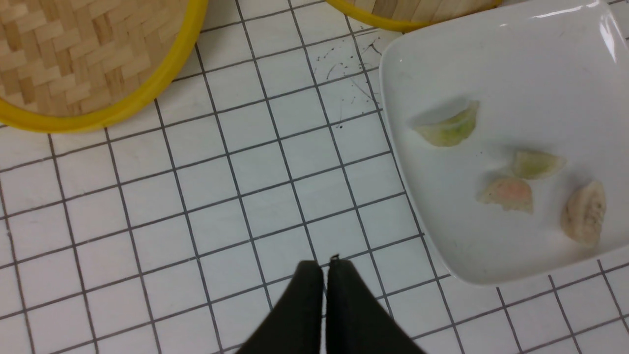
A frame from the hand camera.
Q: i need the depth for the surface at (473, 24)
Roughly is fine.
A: About 0.41 metres
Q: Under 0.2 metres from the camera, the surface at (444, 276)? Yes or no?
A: No
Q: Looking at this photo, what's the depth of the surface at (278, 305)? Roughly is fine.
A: About 0.09 metres
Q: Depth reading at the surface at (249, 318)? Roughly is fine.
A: About 0.37 metres
